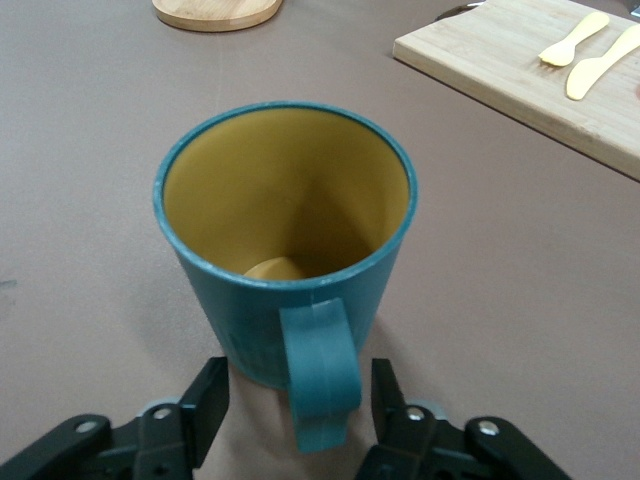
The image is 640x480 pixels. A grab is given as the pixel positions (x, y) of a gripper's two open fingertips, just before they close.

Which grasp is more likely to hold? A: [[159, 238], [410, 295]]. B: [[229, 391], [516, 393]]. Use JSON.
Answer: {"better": "A", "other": "off_balance"}

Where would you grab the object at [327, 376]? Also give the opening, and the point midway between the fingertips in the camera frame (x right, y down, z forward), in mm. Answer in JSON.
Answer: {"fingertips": [[162, 262], [417, 242]], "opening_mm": 90, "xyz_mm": [-10, 3, 137]}

